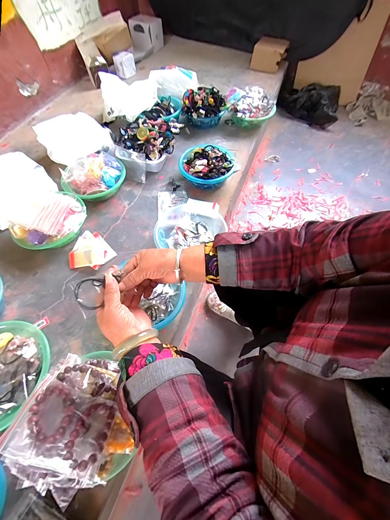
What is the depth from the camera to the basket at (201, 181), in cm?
87.8
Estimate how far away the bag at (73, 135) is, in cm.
94.6
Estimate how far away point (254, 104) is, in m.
1.011
